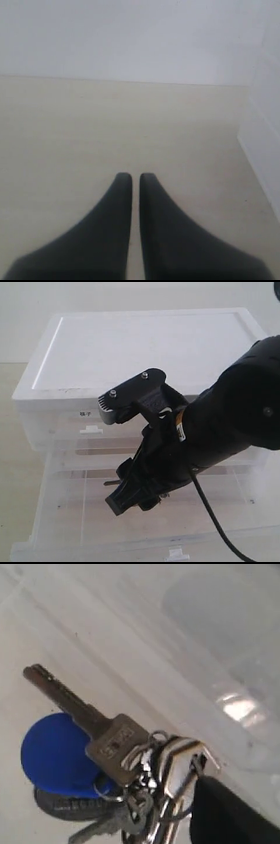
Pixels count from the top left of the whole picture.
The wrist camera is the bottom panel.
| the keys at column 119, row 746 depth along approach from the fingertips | 0.033m. |
